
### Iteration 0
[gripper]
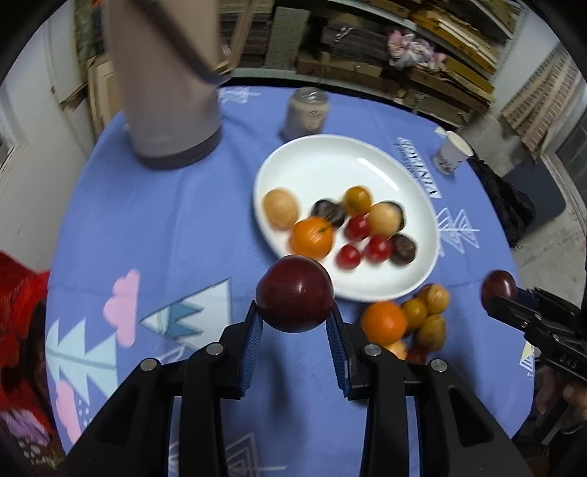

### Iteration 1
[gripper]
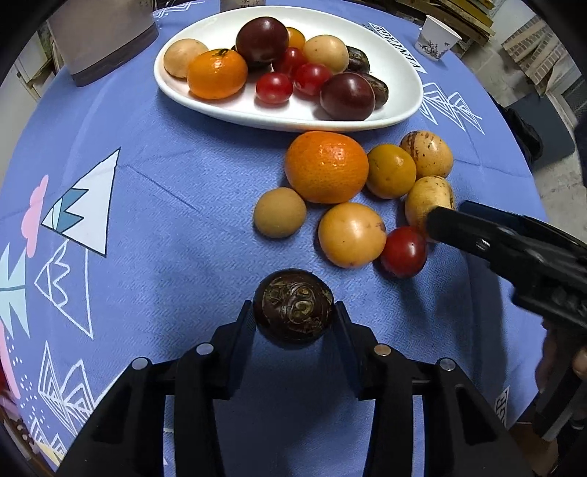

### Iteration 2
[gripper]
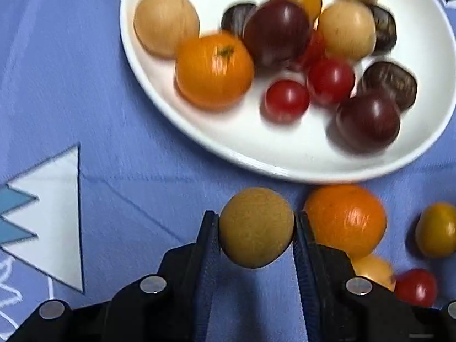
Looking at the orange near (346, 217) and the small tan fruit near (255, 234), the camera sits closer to the small tan fruit.
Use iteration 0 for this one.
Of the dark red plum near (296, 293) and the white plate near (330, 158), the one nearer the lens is the dark red plum.
